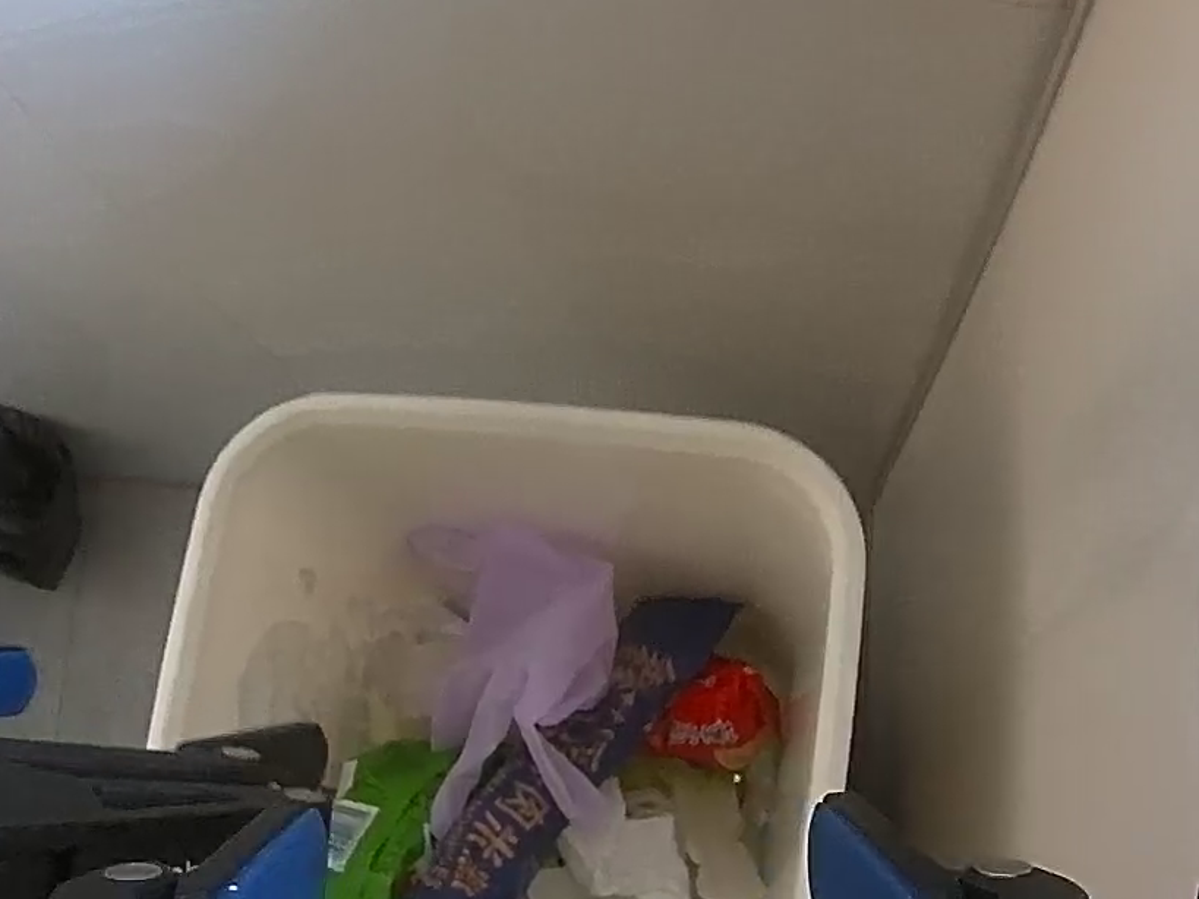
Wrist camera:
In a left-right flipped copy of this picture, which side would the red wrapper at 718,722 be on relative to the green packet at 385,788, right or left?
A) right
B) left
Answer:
B) left
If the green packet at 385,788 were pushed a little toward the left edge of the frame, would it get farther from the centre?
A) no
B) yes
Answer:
B) yes
